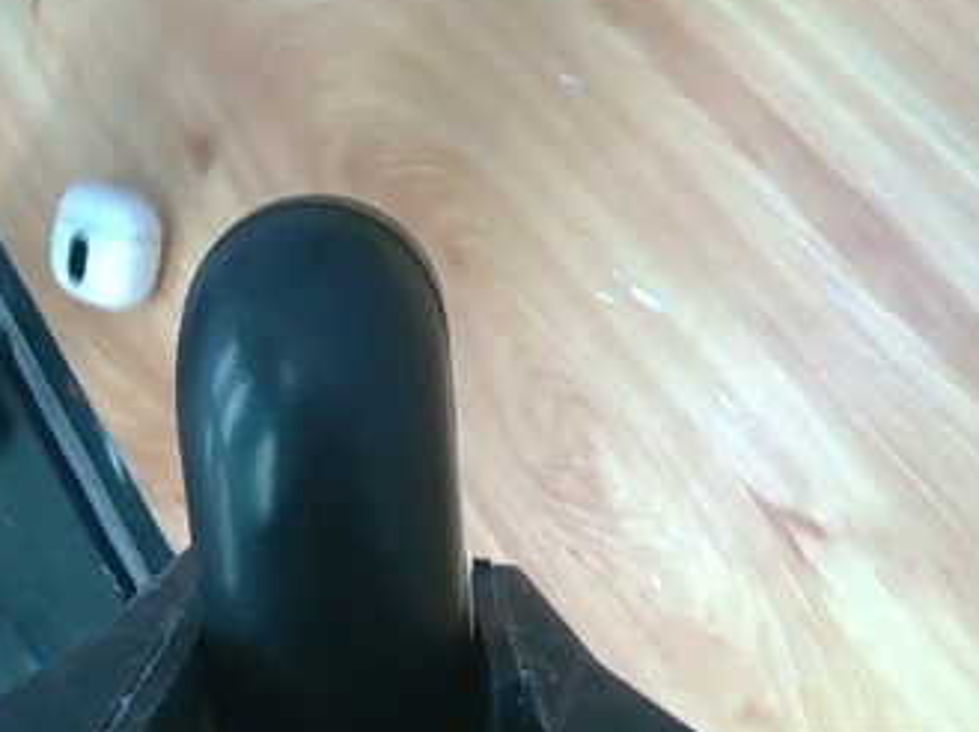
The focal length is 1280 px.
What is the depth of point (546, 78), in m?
0.38
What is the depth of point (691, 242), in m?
0.35
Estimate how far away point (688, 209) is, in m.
0.35
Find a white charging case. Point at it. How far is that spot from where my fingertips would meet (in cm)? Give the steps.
Where the fingertips would meet: at (358, 579), depth ≈ 14.9 cm
White charging case: at (102, 251), depth ≈ 48.1 cm
Forward = object depth - fingertip depth = 48.1 - 14.9 = 33.2 cm
Right of the fingertips ≈ -11.0 cm
Down from the fingertips ≈ -8.3 cm
Total distance = sqrt(forward^2 + right^2 + down^2) = sqrt(33.2^2 + (-11.0)^2 + (-8.3)^2) = 35.9 cm
